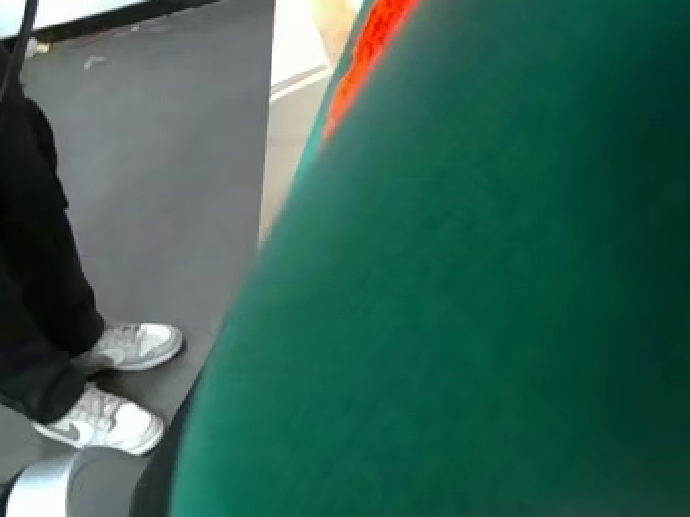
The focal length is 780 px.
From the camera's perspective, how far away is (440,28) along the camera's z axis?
0.05m

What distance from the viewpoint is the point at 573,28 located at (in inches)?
2.03

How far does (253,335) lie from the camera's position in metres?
0.06

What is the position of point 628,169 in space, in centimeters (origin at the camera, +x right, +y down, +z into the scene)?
(1.9, -0.6, 5.3)

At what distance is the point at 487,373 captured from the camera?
5.4 centimetres

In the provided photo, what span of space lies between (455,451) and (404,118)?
23 millimetres

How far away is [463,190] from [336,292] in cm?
1.1

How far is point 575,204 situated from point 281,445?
2.6cm

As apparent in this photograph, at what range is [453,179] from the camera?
0.05 meters

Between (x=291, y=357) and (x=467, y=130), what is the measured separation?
20 mm

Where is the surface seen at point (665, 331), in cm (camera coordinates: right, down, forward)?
(2.2, 0.5, 5.6)

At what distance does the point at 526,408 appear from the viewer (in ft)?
0.18

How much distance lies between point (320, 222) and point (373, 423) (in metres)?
0.01

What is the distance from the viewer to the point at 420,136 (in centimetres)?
5.3

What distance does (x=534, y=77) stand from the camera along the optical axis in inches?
2.04

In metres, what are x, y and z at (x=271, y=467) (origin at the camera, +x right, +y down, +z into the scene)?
(-0.005, 0.015, 0.056)

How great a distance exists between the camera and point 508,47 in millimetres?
52
